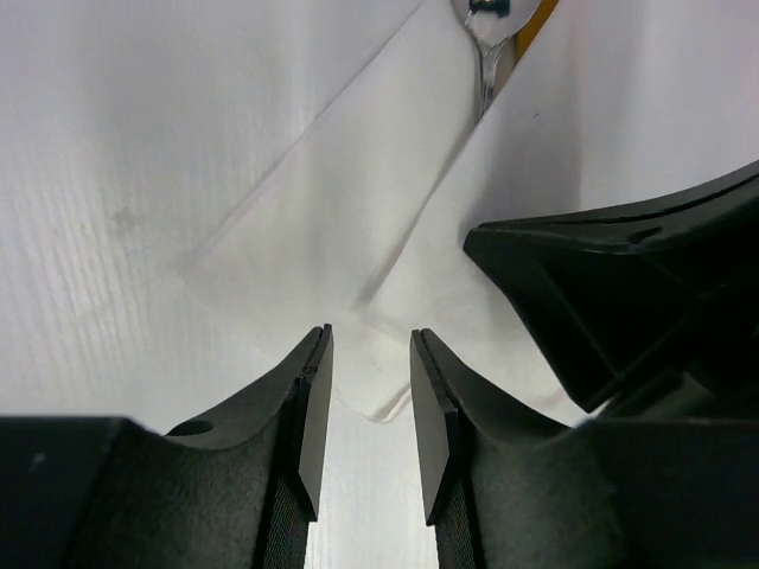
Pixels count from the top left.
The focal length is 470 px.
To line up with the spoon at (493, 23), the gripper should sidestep right.
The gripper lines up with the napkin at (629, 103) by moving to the right.
